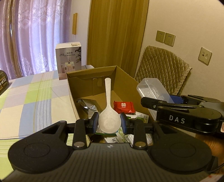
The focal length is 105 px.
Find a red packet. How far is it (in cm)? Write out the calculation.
Pixel: (124, 107)
Endpoints: (113, 107), (134, 107)
Span in pixels = 134 - 113 = 21 px
Real span ≈ 6.4 cm
Distance from the camera = focal length · real span / span in pixels = 105 · 6.4 / 21 = 32.0 cm
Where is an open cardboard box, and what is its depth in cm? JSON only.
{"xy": [124, 78], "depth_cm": 40.3}
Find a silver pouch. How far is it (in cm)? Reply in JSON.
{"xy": [88, 106], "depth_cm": 30.7}
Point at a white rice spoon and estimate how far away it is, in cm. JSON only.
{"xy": [109, 110], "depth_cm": 16.4}
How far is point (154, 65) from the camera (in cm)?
72.4
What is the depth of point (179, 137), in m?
0.058
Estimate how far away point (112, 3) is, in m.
0.526
